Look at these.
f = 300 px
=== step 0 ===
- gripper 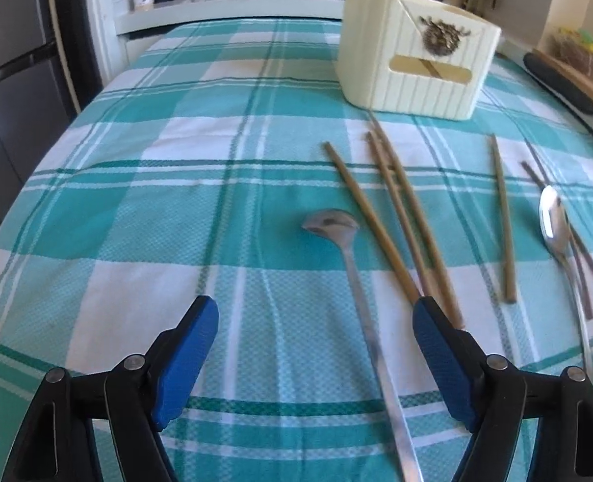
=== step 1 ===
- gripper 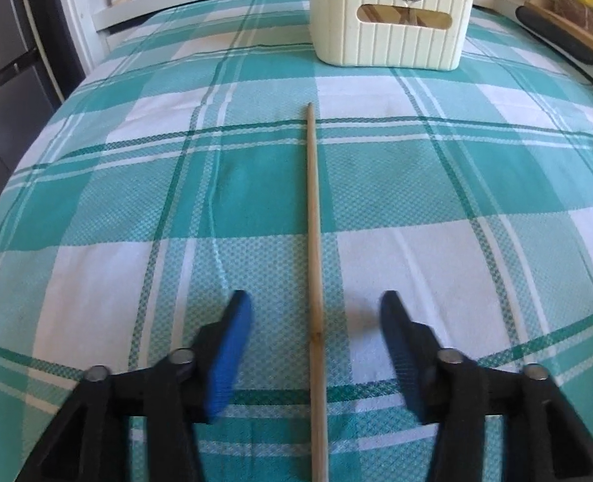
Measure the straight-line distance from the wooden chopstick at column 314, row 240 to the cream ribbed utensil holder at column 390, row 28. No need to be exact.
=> 223 millimetres
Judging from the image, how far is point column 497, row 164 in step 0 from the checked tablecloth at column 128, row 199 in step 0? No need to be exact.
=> 334 millimetres
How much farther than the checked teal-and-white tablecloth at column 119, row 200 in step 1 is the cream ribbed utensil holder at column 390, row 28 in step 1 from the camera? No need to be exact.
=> 46 millimetres
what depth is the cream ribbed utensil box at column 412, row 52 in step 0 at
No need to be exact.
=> 236 millimetres
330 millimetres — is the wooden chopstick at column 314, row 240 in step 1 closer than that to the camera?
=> Yes
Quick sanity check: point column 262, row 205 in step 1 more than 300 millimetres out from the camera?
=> No
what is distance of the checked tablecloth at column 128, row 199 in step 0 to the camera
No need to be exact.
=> 204 millimetres
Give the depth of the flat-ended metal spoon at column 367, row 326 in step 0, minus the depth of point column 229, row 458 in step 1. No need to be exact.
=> 58 millimetres
